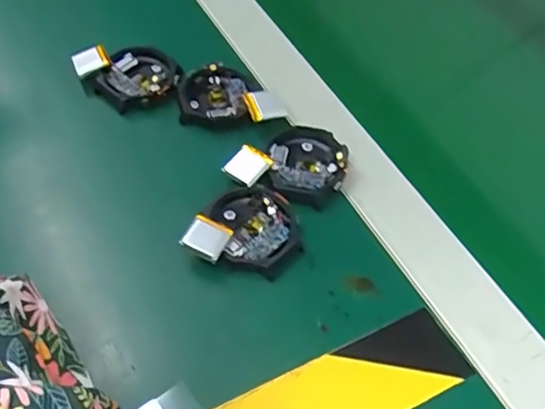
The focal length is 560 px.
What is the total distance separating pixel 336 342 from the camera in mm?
281

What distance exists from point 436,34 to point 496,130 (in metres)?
0.167

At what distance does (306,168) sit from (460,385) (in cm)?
14.7

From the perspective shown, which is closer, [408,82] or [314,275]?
[314,275]

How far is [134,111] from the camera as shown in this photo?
14.32 inches

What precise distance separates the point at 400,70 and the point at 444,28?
7.2 cm

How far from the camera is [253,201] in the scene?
322 mm

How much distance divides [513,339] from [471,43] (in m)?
0.545

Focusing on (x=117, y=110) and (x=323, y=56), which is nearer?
(x=117, y=110)

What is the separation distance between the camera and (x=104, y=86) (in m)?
0.369

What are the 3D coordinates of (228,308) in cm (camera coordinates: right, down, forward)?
(-2.3, 5.5, 29.6)

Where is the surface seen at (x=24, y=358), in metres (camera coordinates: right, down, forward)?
(-0.096, 0.060, 0.210)

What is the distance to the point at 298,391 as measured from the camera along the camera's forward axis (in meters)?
0.264

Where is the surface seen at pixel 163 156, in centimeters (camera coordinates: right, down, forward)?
(-6.9, -3.0, 35.1)

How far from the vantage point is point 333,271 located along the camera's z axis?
304 mm

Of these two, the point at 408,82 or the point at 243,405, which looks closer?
the point at 243,405

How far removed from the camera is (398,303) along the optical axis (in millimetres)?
297

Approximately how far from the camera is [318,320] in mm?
285

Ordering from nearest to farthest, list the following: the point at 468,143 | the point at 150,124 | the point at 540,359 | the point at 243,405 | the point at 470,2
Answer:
the point at 243,405
the point at 540,359
the point at 150,124
the point at 470,2
the point at 468,143

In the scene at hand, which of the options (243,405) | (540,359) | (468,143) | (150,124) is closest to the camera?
(243,405)

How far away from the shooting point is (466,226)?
0.874 metres

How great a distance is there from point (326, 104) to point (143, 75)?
128 mm

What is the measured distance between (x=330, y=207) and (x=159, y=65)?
0.166 m
